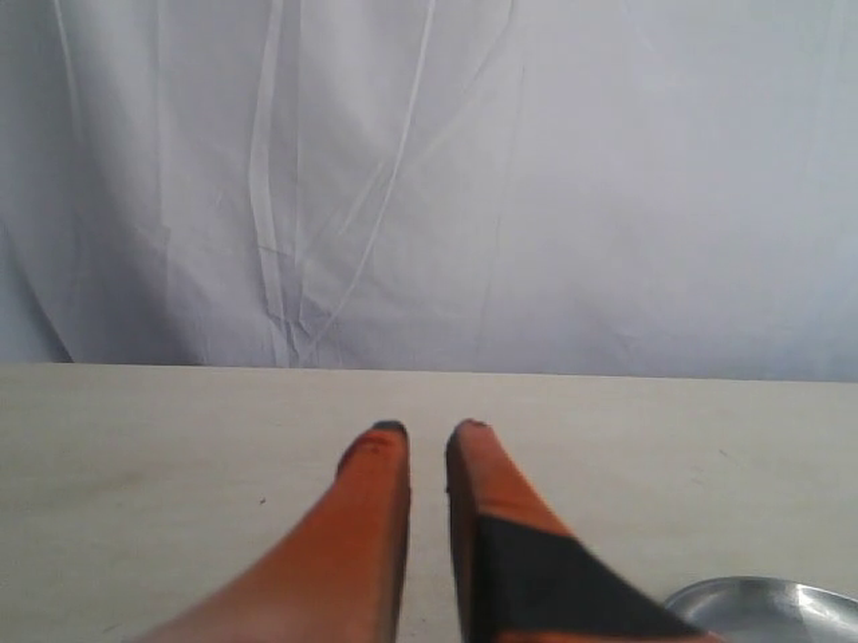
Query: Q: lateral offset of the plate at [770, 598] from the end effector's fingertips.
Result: Right 18.0 centimeters
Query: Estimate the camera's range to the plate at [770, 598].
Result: 35.3 centimeters
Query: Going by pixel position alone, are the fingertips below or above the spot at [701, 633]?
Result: Above
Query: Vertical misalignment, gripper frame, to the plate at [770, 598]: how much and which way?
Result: Down 20.4 centimeters
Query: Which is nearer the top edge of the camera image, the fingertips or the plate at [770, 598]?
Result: The fingertips
